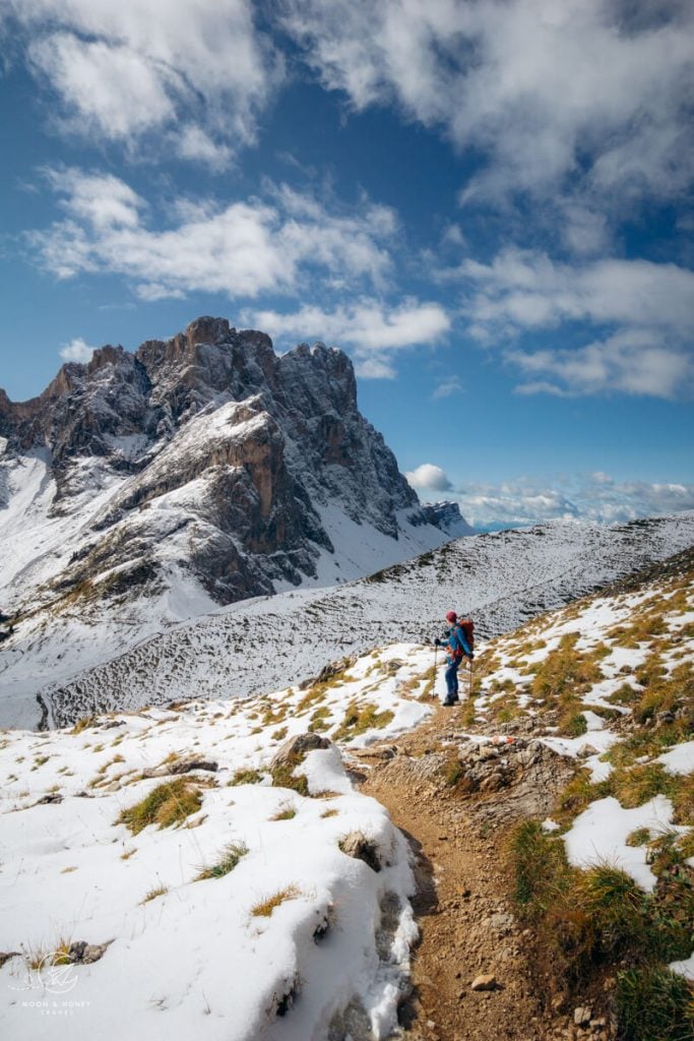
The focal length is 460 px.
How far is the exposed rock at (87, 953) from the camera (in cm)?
444.9
